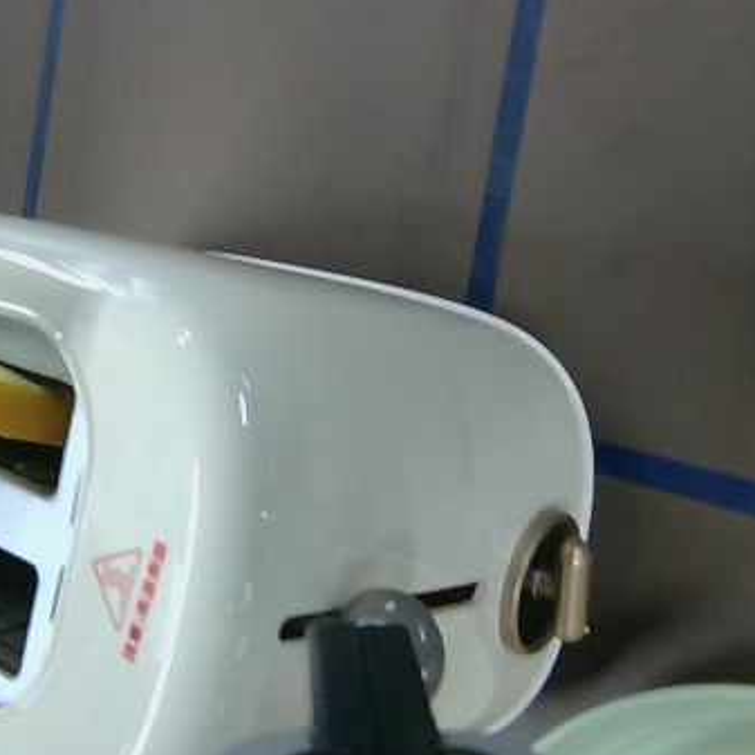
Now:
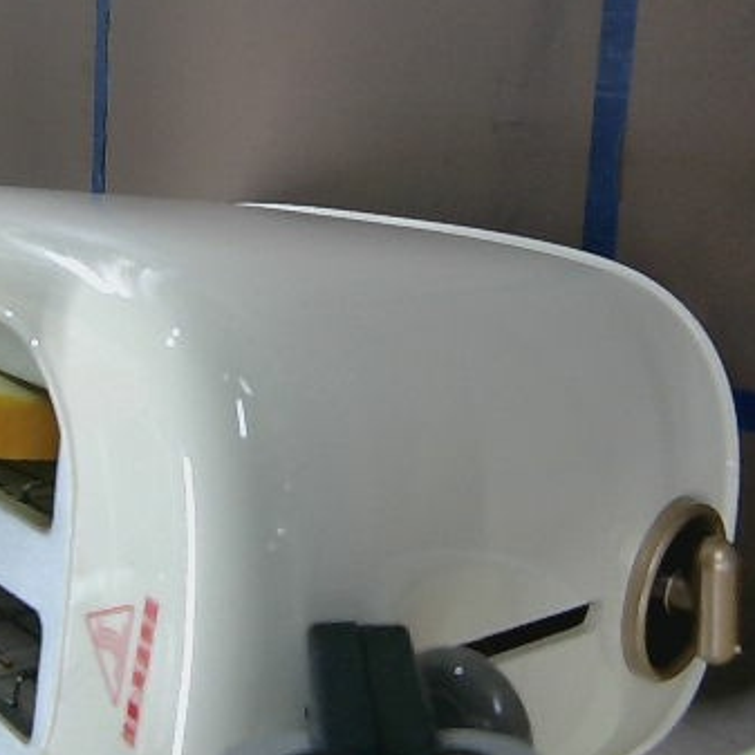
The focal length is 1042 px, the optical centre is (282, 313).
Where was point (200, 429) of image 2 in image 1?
[202, 420]
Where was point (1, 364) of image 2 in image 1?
[12, 359]
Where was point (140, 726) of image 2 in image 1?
[140, 645]
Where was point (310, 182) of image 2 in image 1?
[235, 236]
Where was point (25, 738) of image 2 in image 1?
[12, 674]
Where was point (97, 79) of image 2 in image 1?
[38, 122]
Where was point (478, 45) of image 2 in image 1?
[392, 138]
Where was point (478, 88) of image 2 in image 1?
[390, 173]
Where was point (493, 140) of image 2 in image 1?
[399, 217]
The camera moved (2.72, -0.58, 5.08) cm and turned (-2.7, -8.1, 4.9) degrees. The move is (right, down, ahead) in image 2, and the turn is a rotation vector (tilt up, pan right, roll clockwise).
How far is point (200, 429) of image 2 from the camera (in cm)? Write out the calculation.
In image 1: (202, 420)
Lens distortion: small
With the camera's turn undone = (202, 420) rotated by (2.7, 8.1, -4.9) degrees = (357, 371)
Disparity in x = 357 − 200 = 157 px
Pixels from centre = 357 − 282 = 75 px
Depth = (focal length × move right − pixels from centre × move ahead) ÷ disparity = (1042 × 2.72 − 75 × 5.08) ÷ 157 = (2834.24 − 381) ÷ 157 = 2453.24 ÷ 157 = 15.6 cm
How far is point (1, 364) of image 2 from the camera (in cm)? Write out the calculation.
In image 1: (12, 359)
Lens distortion: small
With the camera's turn undone = (12, 359) rotated by (2.7, 8.1, -4.9) degrees = (167, 325)
Disparity in x = 167 − 1 = 166 px
Pixels from centre = 167 − 282 = -115 px
Depth = (focal length × move right − pixels from centre × move ahead) ÷ disparity = (1042 × 2.72 − (-115) × 5.08) ÷ 166 = (2834.24 − (-584.2)) ÷ 166 = 3418.44 ÷ 166 = 20.6 cm
